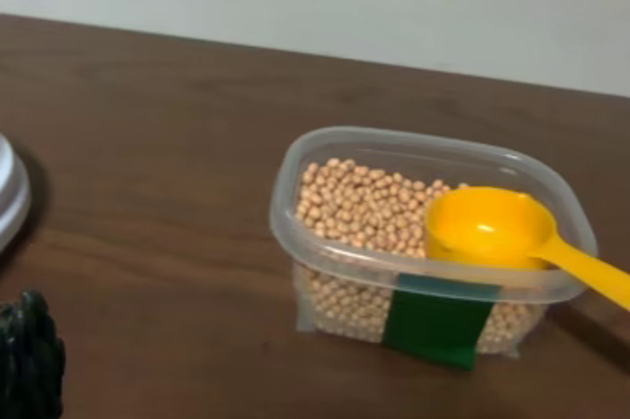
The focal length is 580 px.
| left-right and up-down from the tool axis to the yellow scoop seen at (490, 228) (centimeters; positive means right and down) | (8.3, 10.0) |
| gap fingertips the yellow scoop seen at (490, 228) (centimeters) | 23.7 |
